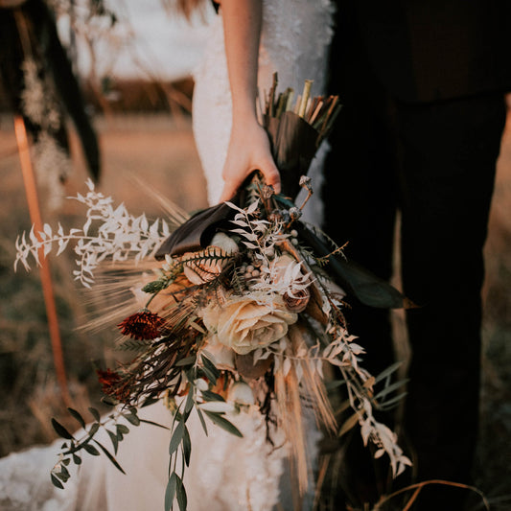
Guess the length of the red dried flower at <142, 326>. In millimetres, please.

Looks like 48 millimeters.

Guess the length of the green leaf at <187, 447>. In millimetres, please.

Looks like 43 millimeters.

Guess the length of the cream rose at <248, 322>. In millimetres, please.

Looks like 100 millimeters.

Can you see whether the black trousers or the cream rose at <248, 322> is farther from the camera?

I think the black trousers.

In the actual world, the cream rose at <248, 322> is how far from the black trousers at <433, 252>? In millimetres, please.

Somewhere around 399 millimeters.

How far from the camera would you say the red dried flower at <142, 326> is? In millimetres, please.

Its depth is about 744 millimeters.

